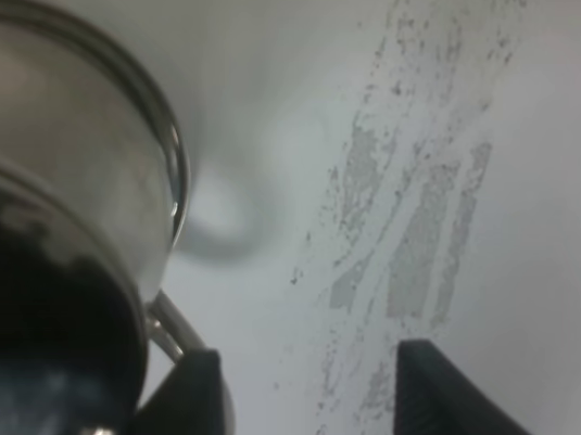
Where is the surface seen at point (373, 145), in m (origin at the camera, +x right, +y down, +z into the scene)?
(0.024, -0.021, 0.194)

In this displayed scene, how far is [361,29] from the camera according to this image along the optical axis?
0.18 m

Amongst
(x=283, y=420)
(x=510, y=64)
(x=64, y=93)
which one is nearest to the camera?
(x=64, y=93)

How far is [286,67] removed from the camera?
7.04 inches

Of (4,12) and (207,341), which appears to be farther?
(207,341)

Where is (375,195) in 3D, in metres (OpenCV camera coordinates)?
(0.026, -0.007, 0.201)

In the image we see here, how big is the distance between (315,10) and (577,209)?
0.11 meters

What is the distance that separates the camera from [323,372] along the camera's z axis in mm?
225

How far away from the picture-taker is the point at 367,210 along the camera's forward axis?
0.666 ft

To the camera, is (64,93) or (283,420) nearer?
(64,93)

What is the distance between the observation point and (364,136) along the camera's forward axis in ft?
0.63

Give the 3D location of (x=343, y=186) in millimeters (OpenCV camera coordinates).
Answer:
(16, -9, 197)

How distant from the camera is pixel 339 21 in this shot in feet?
0.58

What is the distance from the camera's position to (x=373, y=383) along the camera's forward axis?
0.759 ft

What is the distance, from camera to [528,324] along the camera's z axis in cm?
23.5

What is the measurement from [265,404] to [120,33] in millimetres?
129

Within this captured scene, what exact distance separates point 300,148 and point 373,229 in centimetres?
3.7

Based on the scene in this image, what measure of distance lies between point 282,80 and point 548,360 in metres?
0.15

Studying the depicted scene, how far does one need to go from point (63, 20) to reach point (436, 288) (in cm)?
13.9

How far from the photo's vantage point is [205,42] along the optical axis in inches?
6.75

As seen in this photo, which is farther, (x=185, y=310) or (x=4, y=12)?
(x=185, y=310)

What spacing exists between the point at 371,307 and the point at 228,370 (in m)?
0.05

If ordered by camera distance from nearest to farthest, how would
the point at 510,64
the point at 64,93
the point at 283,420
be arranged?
the point at 64,93
the point at 510,64
the point at 283,420
